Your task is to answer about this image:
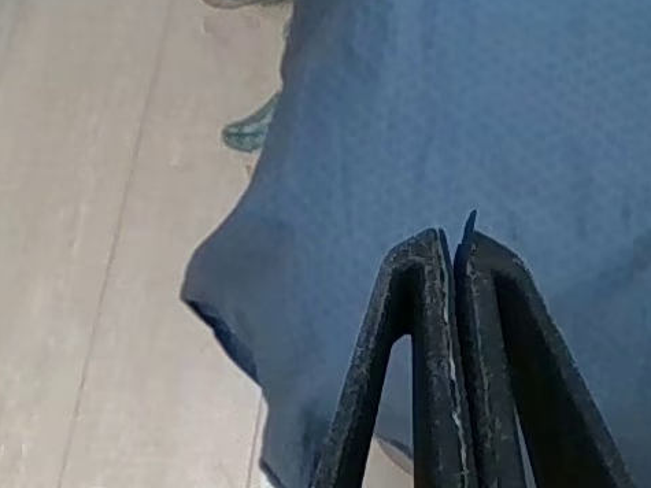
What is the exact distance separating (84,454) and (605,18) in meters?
0.697

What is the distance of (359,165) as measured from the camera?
41.6 centimetres

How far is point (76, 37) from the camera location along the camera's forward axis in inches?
44.06

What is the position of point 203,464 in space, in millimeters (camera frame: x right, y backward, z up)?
(-123, -903, -225)

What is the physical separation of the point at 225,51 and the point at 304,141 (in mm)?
705

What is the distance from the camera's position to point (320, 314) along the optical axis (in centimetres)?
44.9

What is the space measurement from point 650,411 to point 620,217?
8.8 centimetres

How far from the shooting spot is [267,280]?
0.484 m

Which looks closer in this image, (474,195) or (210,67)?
(474,195)

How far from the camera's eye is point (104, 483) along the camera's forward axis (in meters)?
0.898

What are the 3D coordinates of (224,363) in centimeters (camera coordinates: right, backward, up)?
(-10.5, -94.4, -12.8)

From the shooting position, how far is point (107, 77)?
3.587 feet

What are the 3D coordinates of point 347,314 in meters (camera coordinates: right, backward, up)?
(0.011, -0.430, -0.035)

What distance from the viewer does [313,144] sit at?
0.430 meters

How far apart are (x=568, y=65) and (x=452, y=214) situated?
0.089 m

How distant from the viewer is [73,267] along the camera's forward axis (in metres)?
0.991

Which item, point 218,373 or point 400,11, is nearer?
point 400,11

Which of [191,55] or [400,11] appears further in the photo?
[191,55]

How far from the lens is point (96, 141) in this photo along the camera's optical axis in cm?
105.6

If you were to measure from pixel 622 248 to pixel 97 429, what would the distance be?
0.672 meters

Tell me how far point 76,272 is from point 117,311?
6.7cm
